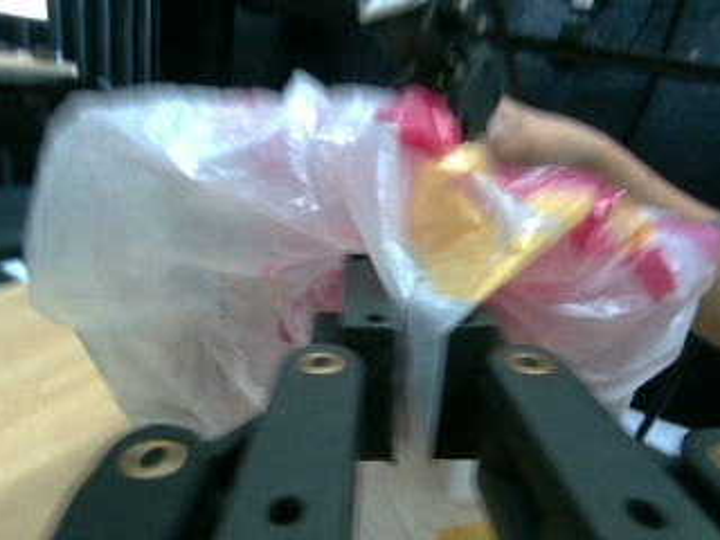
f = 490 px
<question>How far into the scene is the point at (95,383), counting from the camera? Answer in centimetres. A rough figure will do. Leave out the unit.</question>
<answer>43</answer>
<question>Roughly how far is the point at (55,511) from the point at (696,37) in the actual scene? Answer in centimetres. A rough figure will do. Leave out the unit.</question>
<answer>139</answer>
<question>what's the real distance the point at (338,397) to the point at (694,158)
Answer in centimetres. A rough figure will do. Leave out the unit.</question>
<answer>136</answer>
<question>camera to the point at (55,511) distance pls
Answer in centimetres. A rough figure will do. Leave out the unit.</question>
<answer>31</answer>
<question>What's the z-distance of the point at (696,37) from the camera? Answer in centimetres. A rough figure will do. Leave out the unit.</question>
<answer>108</answer>
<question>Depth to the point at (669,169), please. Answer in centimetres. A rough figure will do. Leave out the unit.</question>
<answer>117</answer>
